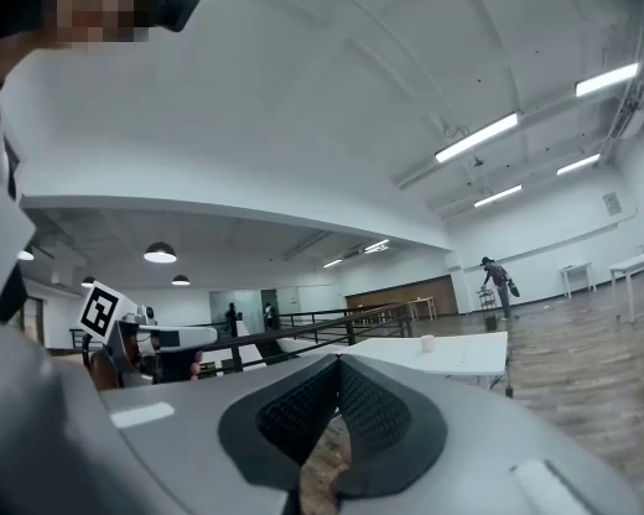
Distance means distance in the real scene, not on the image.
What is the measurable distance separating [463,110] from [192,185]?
3754 mm

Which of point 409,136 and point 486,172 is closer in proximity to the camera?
point 409,136

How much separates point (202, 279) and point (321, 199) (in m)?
5.858

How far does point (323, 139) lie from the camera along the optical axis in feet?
8.889

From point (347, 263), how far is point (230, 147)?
6.720 metres

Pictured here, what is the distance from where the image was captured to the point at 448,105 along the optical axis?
1.993 metres

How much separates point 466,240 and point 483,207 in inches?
45.71

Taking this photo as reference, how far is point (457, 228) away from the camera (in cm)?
503.5

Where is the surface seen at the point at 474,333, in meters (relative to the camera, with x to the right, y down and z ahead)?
(3.078, 1.545, 2.902)

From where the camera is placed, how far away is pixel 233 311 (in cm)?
661.0

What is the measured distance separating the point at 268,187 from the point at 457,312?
6.385 meters

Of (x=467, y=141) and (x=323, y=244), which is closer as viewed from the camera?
(x=467, y=141)

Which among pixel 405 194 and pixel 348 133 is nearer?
pixel 348 133

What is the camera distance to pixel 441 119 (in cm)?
224.7

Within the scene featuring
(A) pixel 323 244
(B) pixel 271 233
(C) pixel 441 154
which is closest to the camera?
(C) pixel 441 154

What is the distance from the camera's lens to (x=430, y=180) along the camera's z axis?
372.1 centimetres

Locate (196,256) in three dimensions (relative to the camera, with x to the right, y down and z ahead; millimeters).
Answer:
(-4534, -49, 6158)

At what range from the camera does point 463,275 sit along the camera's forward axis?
4.835 metres

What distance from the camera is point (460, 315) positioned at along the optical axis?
489.6cm

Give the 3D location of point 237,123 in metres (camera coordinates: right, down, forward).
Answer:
(-1.037, -1.600, 1.897)

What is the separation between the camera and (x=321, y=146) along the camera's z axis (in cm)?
264.0

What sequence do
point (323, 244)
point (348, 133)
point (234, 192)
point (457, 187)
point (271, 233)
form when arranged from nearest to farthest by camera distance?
point (234, 192)
point (348, 133)
point (457, 187)
point (271, 233)
point (323, 244)

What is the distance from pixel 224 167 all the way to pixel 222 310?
6296 millimetres
